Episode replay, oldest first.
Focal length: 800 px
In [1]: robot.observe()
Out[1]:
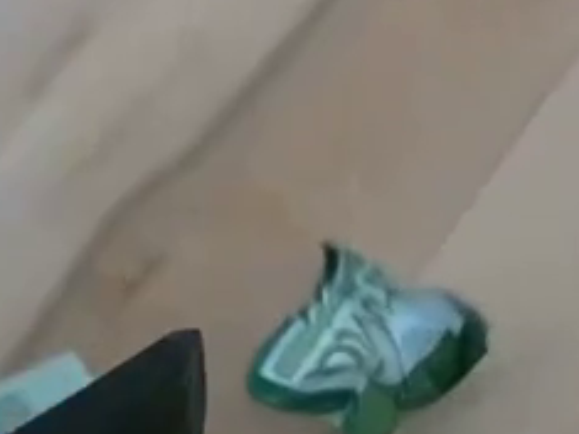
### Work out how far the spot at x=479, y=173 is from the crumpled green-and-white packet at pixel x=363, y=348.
5.1 centimetres

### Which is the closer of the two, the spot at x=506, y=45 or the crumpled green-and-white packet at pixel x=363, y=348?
the crumpled green-and-white packet at pixel x=363, y=348

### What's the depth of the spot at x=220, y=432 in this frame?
15.1 centimetres

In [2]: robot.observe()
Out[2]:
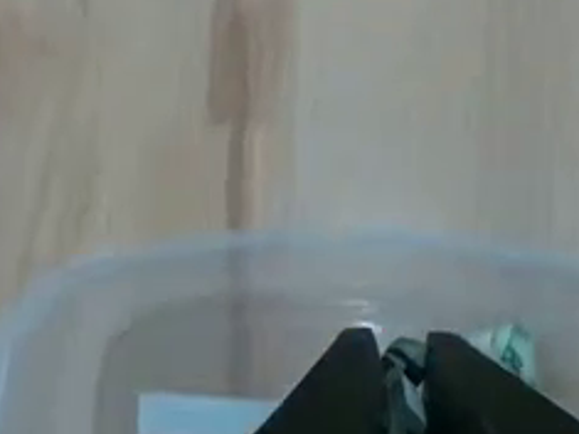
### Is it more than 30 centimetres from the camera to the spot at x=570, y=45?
no

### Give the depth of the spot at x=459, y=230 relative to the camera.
23.4 centimetres

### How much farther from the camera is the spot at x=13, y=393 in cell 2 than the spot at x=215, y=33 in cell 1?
3.7 centimetres

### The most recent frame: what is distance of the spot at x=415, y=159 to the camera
23.7 centimetres

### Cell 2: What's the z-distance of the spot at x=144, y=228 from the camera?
23.1 centimetres

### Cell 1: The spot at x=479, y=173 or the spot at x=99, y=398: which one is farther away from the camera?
the spot at x=479, y=173

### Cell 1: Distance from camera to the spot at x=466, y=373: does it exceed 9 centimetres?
yes

